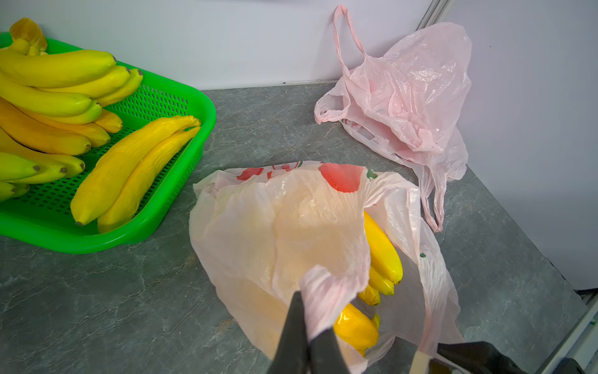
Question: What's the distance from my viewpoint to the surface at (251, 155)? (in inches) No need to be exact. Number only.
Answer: 17

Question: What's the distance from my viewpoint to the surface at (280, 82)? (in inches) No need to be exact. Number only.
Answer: 23

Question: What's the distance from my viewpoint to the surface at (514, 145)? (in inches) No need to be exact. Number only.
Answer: 21

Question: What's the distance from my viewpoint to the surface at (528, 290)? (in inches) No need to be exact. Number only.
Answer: 16

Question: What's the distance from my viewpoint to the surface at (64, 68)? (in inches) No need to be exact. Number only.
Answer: 11

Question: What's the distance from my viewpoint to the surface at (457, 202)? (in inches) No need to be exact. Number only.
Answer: 19

